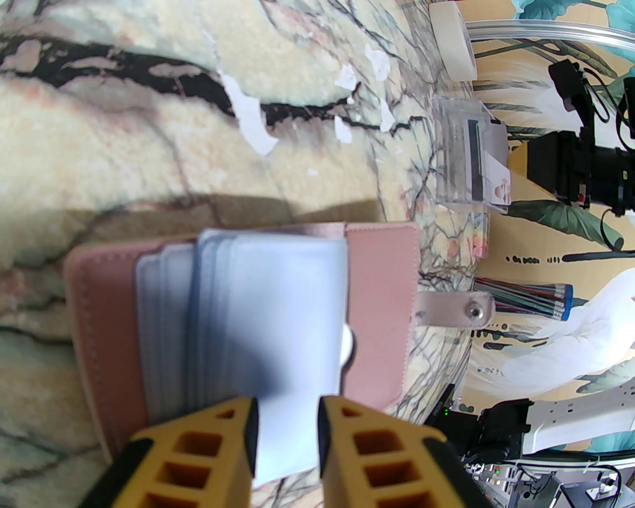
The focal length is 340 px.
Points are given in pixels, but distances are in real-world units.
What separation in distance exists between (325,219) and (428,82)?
0.219 meters

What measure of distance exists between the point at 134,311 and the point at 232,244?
29 mm

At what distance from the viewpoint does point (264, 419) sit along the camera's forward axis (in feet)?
0.309

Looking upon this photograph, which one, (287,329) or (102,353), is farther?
(287,329)

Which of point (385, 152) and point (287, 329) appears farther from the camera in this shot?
point (385, 152)

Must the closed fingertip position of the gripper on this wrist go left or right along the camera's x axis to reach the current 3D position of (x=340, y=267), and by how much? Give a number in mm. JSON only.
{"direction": "right", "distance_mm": 22}

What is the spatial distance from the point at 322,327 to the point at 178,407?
0.171 feet

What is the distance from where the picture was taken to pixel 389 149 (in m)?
0.182

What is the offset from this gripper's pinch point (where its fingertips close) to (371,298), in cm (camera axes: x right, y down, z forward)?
(4.0, -2.3, 4.4)

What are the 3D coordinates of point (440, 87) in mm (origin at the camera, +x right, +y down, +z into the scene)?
(165, -170, 298)

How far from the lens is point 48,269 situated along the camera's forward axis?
0.056 metres

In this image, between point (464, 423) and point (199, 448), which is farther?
point (464, 423)

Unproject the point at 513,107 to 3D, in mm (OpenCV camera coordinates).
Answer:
(497, -301, 544)

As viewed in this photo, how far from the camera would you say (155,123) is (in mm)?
74

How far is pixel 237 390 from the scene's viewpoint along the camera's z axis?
86mm

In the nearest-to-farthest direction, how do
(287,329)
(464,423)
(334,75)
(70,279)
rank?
(70,279), (287,329), (334,75), (464,423)

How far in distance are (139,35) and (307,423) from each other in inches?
5.29

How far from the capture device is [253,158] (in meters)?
0.102

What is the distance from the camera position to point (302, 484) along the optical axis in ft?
0.452

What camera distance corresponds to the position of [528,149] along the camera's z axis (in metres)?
0.241

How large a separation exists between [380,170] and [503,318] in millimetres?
615

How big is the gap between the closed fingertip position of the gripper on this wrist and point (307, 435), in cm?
3.3

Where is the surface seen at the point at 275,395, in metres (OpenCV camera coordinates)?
(-0.004, 0.047, 0.095)

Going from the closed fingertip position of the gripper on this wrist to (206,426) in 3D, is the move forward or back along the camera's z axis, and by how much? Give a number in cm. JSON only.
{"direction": "back", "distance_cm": 2.3}

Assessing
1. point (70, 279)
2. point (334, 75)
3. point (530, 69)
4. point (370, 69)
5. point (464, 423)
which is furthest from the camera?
point (530, 69)

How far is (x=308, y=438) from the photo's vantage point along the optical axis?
0.108 m

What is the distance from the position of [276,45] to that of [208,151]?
0.053m
